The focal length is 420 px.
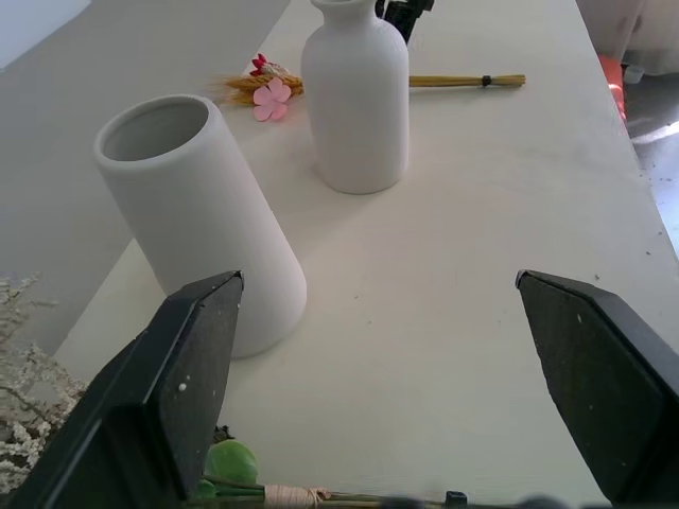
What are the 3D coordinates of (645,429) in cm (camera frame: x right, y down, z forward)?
(4.5, 2.5, 6.1)

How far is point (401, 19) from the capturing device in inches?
14.86

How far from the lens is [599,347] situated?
70 millimetres

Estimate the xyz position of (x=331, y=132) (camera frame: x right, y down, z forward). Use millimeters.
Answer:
(-6, -92, 305)

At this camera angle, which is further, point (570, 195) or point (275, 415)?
point (570, 195)

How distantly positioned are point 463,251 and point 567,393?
219 mm

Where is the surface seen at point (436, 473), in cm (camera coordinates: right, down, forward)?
(4.9, 11.0, 21.1)

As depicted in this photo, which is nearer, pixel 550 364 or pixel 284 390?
pixel 550 364

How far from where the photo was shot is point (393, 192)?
34.4cm

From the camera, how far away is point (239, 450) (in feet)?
0.656

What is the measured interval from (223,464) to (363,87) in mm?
236

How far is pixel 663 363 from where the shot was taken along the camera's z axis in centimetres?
6.2

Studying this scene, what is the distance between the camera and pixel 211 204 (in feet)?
0.622

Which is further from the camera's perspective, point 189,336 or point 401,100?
point 401,100

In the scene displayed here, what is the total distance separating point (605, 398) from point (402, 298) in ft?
0.689

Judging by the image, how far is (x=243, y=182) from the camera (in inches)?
8.09

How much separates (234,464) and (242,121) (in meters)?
0.353

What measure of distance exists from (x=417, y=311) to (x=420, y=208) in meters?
0.094

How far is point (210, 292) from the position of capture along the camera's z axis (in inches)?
3.25

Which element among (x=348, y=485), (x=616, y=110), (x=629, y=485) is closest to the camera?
(x=629, y=485)

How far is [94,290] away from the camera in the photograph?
32.5cm

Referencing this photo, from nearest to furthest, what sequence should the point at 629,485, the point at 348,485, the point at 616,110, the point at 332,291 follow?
the point at 629,485 → the point at 348,485 → the point at 332,291 → the point at 616,110
